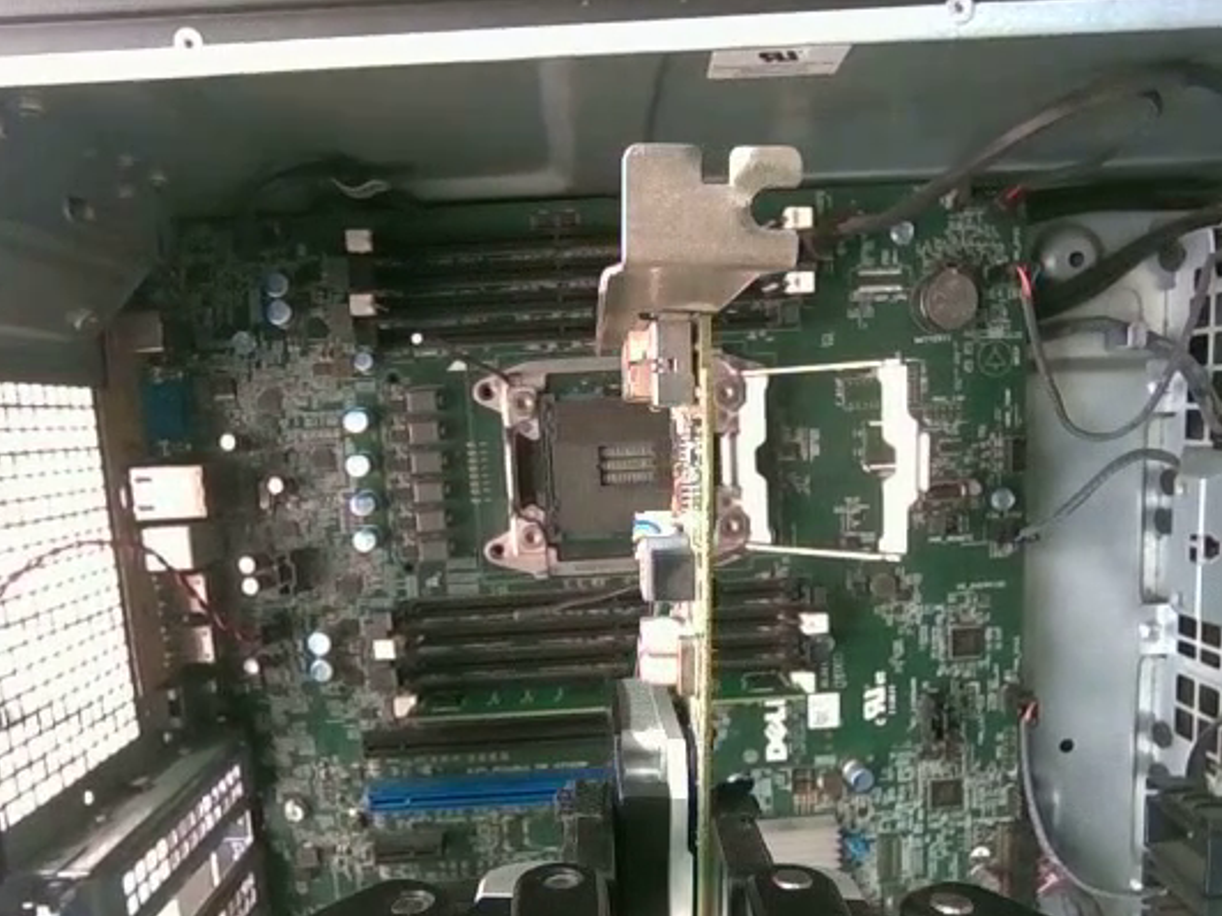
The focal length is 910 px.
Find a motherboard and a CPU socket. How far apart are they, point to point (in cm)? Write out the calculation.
Motherboard: at (440, 472), depth ≈ 31.7 cm
CPU socket: at (590, 454), depth ≈ 31.7 cm
Gap in the image plane ≈ 5.3 cm
Depth gap = 31.7 - 31.7 = 0.0 cm
Distance = sqrt(gap in the image plane^2 + depth gap^2) = sqrt(5.3^2 + 0.0^2) = 5.3 cm
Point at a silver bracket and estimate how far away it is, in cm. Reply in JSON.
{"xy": [696, 247], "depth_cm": 12.6}
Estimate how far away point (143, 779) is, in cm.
28.0
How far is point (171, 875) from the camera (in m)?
0.265
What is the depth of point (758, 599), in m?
0.324
